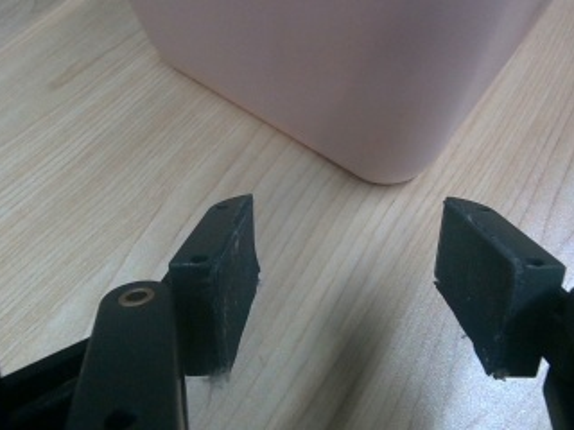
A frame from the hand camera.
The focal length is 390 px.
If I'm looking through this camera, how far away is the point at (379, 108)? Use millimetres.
114 millimetres from the camera.
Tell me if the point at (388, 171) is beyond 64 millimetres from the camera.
yes
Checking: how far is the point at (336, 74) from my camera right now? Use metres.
Somewhere near 0.115 metres.
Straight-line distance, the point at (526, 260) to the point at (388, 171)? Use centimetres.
About 7.7 centimetres apart.
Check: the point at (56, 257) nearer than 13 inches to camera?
yes
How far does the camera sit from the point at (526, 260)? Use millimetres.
69 millimetres or so.
